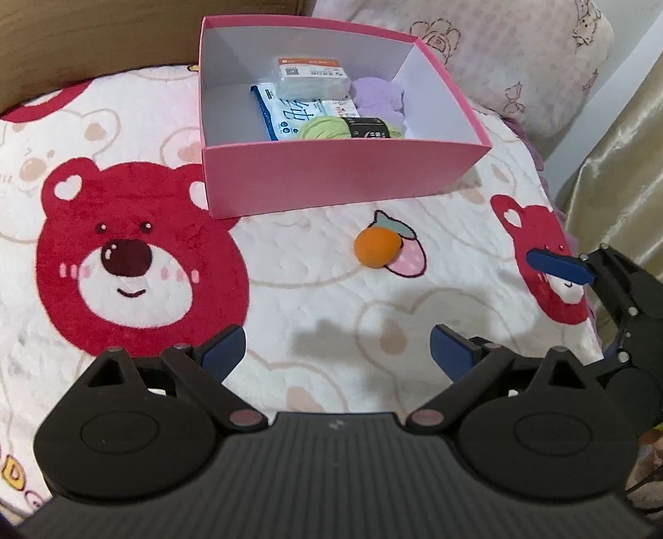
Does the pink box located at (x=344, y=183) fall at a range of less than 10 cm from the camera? no
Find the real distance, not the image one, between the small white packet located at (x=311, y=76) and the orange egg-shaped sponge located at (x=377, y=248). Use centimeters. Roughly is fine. 21 cm
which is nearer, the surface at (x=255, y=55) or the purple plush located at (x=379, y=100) the surface at (x=255, y=55)
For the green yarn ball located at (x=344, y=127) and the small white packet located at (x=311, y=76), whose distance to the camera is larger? the small white packet
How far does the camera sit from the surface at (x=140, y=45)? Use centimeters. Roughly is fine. 27 cm
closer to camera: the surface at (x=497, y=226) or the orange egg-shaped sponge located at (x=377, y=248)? the orange egg-shaped sponge located at (x=377, y=248)
